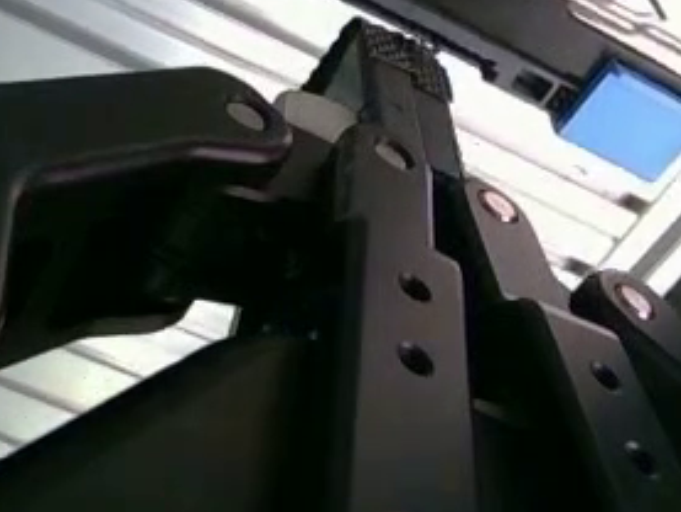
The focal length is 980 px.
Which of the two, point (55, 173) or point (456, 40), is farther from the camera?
point (456, 40)

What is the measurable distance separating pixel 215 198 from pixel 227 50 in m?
0.282

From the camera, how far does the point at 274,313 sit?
11.0cm

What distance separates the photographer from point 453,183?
0.420 ft

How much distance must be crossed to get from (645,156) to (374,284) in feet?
0.450

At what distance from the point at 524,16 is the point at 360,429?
0.462ft

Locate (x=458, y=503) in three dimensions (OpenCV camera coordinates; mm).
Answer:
(8, 18, 73)

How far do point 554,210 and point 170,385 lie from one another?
357 millimetres

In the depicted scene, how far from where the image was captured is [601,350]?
100 mm

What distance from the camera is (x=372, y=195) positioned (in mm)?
108

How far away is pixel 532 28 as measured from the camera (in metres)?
0.197

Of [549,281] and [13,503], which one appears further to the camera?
[549,281]

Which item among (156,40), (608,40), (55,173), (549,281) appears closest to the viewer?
(55,173)

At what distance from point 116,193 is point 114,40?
295 millimetres

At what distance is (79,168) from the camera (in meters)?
0.090

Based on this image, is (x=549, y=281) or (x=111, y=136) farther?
(x=549, y=281)

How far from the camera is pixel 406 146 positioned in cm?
12.4

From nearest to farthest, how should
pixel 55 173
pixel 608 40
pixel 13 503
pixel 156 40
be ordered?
pixel 13 503 < pixel 55 173 < pixel 608 40 < pixel 156 40

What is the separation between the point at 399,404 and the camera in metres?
0.079

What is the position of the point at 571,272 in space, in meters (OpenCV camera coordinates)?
(0.103, 0.006, 0.441)

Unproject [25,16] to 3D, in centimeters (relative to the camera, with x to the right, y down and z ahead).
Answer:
(-12.2, -9.3, 36.7)

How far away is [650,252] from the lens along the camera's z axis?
1.417ft

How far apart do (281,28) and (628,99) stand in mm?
193
